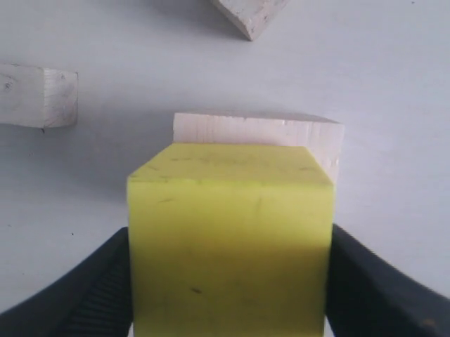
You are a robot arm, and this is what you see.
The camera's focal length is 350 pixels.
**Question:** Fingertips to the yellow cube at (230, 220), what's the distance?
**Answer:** Around 34 mm, I'd say.

